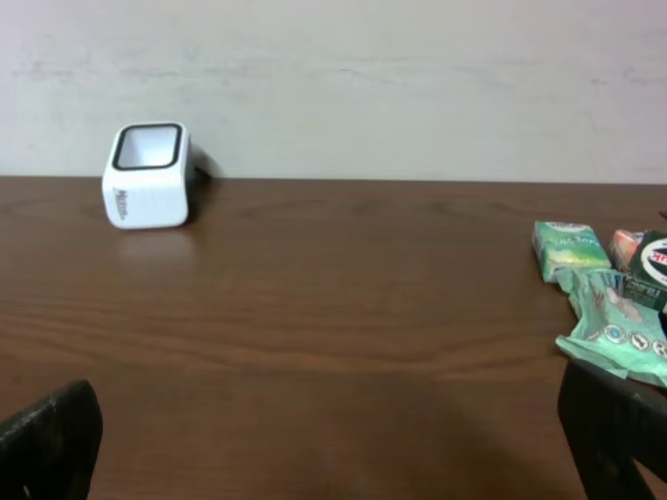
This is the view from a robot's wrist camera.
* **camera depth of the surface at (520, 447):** 273 mm.
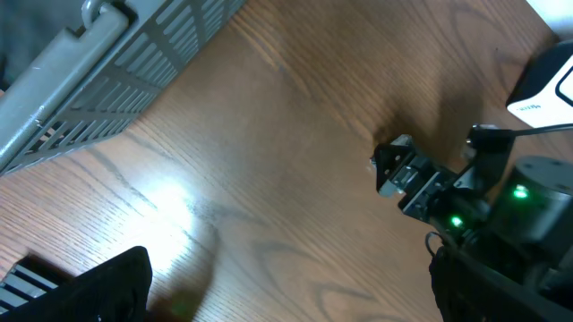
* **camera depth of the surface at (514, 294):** 65 mm.
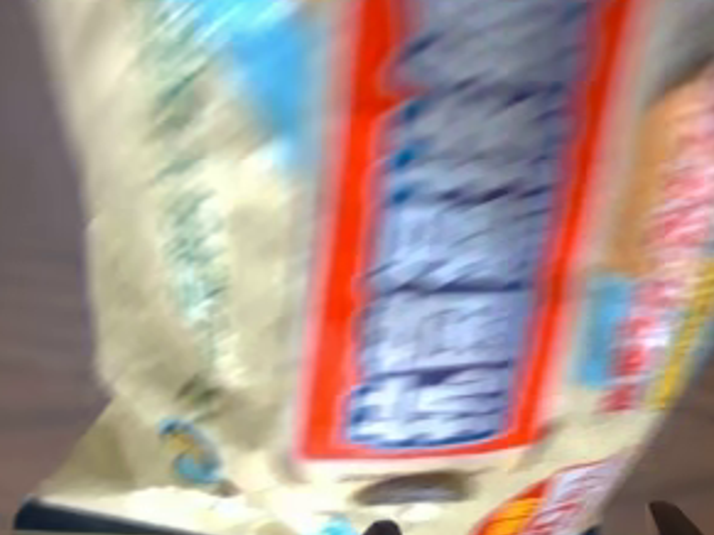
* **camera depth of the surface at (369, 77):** 107 mm.
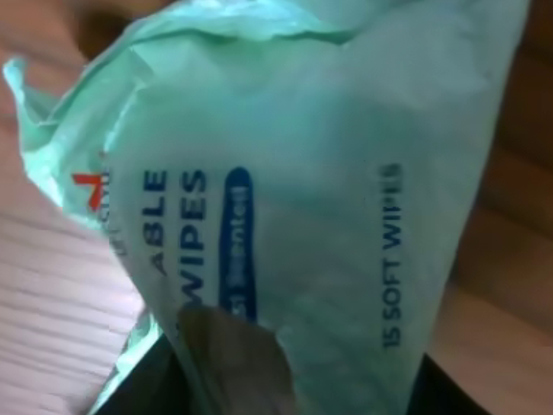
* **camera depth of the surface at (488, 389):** 109 mm.
